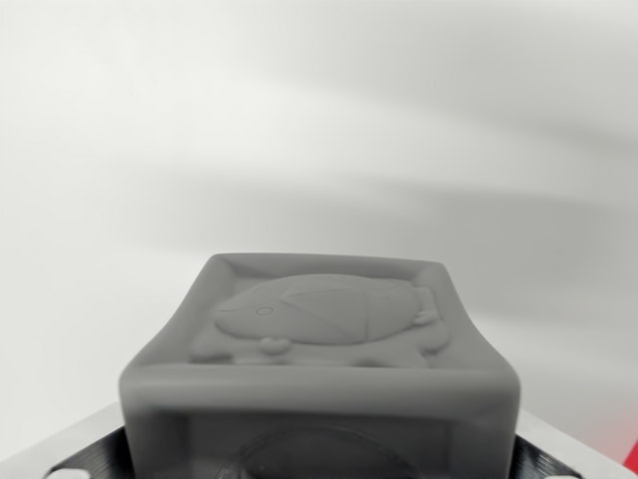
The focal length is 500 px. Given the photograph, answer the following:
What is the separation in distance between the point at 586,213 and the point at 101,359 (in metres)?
0.24

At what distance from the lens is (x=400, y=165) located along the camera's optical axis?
226 millimetres

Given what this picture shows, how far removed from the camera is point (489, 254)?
0.24 m

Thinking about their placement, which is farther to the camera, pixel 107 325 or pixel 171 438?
pixel 107 325

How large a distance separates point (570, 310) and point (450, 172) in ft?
0.30

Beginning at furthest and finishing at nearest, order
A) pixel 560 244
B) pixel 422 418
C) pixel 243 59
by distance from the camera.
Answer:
pixel 560 244 → pixel 243 59 → pixel 422 418

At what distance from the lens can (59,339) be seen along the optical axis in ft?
0.83

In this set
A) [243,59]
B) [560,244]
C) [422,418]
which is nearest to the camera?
[422,418]

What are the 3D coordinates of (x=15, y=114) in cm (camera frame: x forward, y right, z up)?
(22.2, -13.6, 5.5)

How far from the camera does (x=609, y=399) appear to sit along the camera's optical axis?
25.9 cm

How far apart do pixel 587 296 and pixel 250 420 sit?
0.710 ft

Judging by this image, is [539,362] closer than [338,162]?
No

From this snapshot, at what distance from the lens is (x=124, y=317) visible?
24.8 cm

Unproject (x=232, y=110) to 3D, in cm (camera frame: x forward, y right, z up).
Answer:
(22.1, -4.1, 5.7)

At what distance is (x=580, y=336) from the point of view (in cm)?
24.9

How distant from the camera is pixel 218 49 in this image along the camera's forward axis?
0.21m

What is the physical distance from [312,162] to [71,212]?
114 mm

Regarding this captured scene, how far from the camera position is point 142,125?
223 millimetres

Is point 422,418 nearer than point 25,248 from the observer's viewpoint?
Yes

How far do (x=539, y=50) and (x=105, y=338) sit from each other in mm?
239

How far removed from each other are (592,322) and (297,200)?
0.508 ft

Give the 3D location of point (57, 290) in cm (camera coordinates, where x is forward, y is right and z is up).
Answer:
(24.5, -12.9, -2.4)

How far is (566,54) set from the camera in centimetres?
21.3
